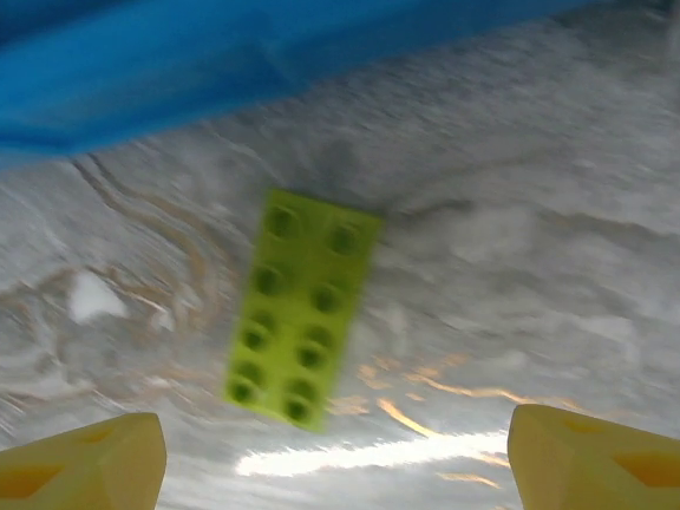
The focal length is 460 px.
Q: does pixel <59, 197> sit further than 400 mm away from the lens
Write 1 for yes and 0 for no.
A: 0
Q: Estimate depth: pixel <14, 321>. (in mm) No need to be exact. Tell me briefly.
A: Estimated at 165 mm.
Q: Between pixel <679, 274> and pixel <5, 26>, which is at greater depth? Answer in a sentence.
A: It's pixel <5, 26>.
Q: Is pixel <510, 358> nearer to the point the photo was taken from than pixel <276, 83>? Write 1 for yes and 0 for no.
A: 0
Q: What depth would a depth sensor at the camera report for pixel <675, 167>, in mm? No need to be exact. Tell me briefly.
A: Close to 123 mm.
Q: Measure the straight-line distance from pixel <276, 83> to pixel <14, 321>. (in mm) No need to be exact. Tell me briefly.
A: 135 mm or so.
